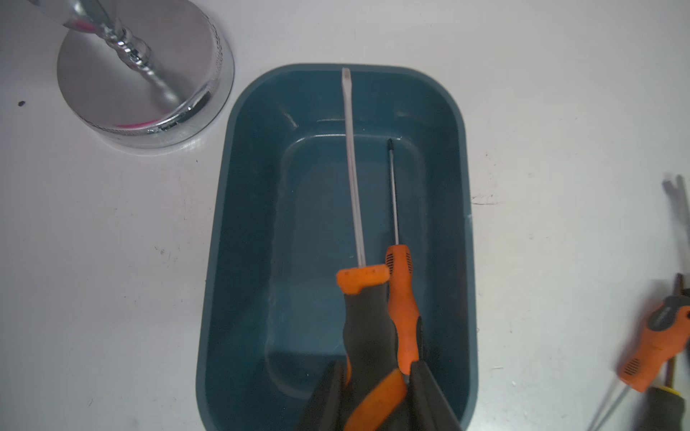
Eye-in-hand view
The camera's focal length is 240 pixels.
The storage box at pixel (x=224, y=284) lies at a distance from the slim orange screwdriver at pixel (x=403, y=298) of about 13 centimetres.
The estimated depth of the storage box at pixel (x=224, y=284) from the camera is 16 centimetres.
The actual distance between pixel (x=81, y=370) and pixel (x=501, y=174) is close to 41 centimetres.
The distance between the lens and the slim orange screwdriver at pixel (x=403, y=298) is 18 centimetres.
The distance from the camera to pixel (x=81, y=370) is 20 centimetres.
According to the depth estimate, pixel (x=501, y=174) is 24 centimetres from the camera.
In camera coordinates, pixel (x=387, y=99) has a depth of 20 centimetres.
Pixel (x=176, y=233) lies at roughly 22 centimetres from the camera.
